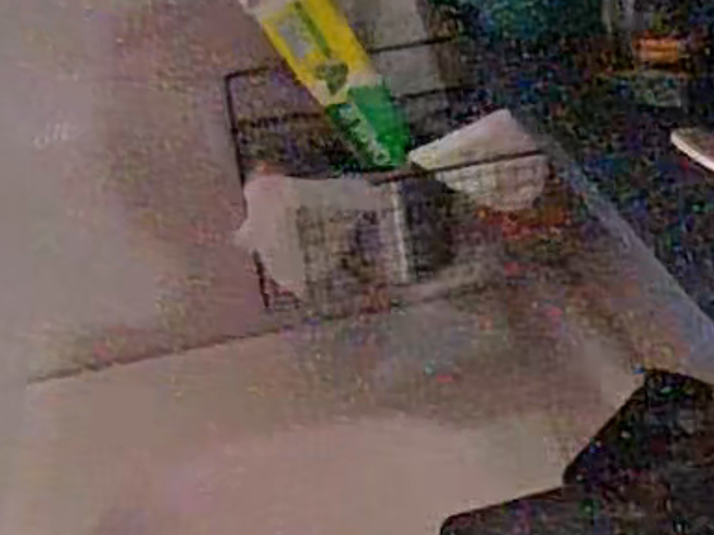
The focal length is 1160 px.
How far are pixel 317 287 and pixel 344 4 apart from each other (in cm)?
22.0

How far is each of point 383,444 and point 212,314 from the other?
0.531ft

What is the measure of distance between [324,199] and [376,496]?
224mm

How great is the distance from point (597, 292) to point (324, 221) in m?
0.213

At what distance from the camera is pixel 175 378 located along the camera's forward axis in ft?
2.667

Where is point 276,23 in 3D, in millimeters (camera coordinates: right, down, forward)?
(-61, -184, 867)

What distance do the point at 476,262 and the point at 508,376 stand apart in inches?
3.56

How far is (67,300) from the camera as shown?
101.1 cm

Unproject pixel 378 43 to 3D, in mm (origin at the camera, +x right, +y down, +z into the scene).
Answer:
(17, -174, 894)

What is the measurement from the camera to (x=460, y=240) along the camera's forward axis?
2.802 feet

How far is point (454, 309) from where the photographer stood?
33.96 inches

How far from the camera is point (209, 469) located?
0.815m

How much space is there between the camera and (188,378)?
0.814m

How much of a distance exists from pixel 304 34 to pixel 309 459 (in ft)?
1.030

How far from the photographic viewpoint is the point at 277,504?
2.727ft

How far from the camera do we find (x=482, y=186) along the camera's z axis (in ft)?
2.684

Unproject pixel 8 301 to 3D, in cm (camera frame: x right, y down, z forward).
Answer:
(-29.9, 2.9, 99.9)

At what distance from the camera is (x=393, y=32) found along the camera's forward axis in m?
0.895
